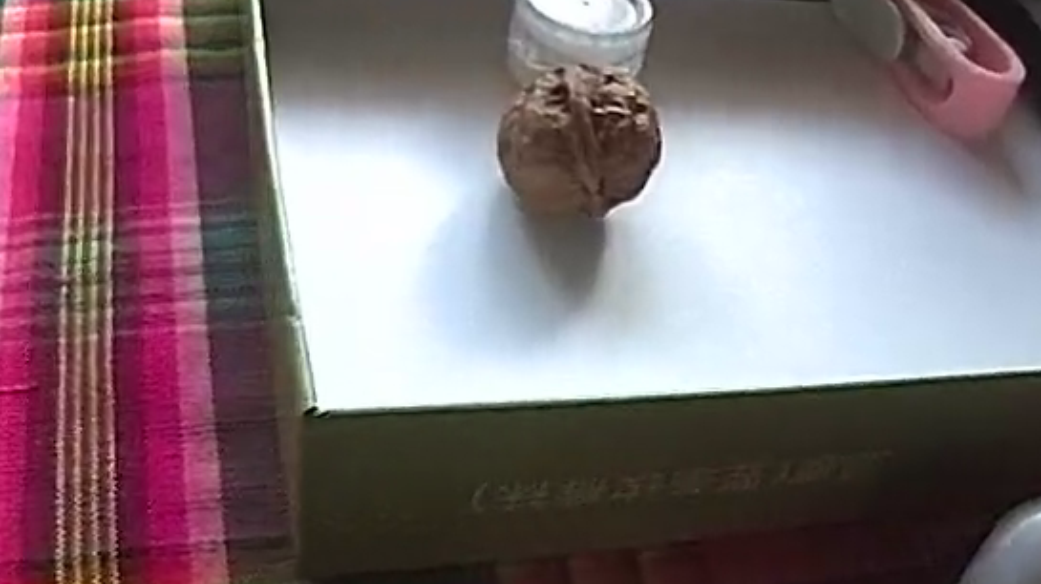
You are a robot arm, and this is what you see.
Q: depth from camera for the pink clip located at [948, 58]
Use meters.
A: 0.238 meters.
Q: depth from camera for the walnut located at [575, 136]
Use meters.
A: 0.190 meters.
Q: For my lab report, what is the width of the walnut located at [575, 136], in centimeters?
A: 2.7 centimeters.
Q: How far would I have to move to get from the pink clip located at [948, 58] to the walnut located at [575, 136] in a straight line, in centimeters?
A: 10.3 centimeters.
